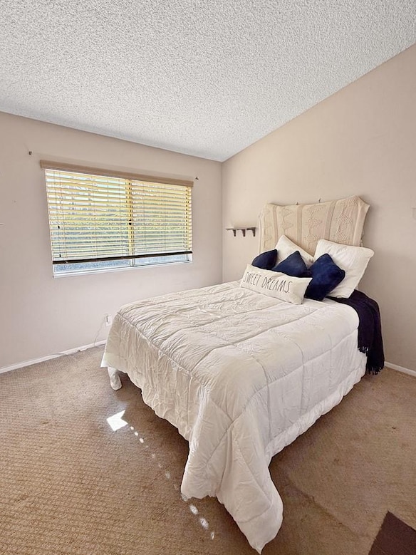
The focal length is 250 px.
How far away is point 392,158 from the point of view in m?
2.16

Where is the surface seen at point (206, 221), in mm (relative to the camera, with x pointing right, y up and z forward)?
(-11, 835, 3723)

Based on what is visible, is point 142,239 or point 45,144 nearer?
point 45,144

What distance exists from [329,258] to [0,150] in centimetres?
309

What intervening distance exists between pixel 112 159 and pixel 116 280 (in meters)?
1.36

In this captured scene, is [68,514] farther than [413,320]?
No

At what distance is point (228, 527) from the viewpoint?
1.09 metres

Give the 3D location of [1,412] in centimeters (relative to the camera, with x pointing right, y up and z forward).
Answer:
(-150, -98, 184)

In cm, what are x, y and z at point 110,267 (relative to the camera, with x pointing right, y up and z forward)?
(-115, 12, 299)

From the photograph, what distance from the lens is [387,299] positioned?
2.32 m

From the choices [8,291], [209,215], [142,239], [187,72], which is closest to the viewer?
[187,72]

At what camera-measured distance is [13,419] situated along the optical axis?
178 centimetres

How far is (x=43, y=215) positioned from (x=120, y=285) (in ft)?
3.45

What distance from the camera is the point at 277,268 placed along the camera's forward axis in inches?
100

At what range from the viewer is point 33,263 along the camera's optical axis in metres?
2.45

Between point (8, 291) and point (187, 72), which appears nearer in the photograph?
point (187, 72)

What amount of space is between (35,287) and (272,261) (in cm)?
248

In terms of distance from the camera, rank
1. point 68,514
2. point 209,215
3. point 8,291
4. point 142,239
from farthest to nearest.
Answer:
point 209,215 > point 142,239 > point 8,291 > point 68,514

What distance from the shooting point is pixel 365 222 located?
2.38m

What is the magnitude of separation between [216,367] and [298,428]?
2.22ft

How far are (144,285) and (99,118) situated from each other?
1.84 meters

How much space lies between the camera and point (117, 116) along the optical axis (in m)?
2.41

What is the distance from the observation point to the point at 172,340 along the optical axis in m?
1.46
